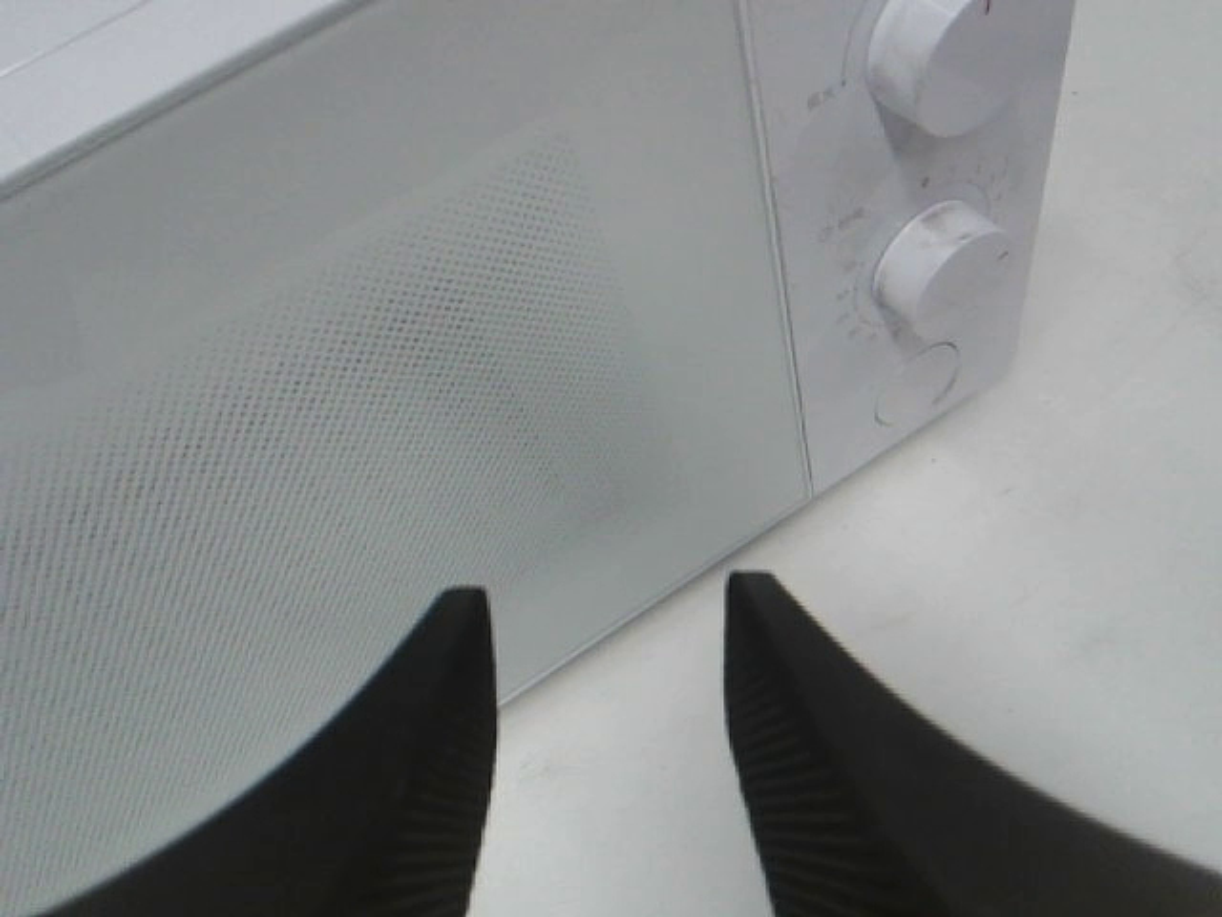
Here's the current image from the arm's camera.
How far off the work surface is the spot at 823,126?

17.6 centimetres

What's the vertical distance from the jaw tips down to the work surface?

21.5 centimetres

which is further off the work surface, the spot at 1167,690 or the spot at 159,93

The spot at 159,93

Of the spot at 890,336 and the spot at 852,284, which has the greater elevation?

The spot at 852,284

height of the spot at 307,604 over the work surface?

12.0 centimetres

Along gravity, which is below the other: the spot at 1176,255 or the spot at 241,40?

The spot at 1176,255

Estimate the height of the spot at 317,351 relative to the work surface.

19.5 centimetres

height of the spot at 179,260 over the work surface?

22.8 centimetres

